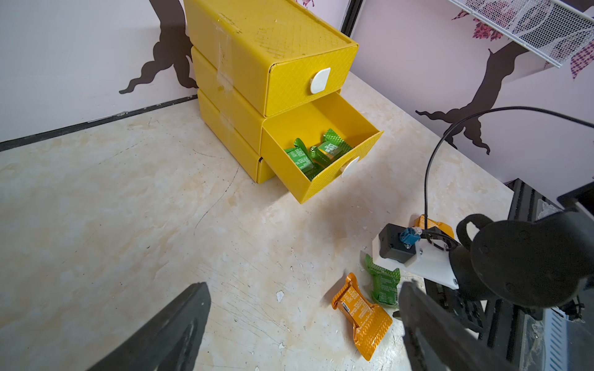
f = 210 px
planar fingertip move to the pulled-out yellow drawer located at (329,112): Right 6.1 cm, up 0.7 cm.
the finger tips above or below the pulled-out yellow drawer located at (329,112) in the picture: Below.
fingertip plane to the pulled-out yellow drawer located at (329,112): 37.6 cm.
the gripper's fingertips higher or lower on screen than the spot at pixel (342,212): Lower.
